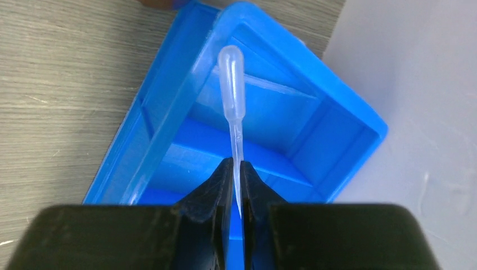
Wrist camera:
The blue bin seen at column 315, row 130, left or right of the fingertips, and how much?
A: left: 3.5 inches
B: right: 3.5 inches
B: right: 3.5 inches
What is the distance between the camera and the blue bin?
A: 6.5 inches
B: 10.9 inches
B: 10.9 inches
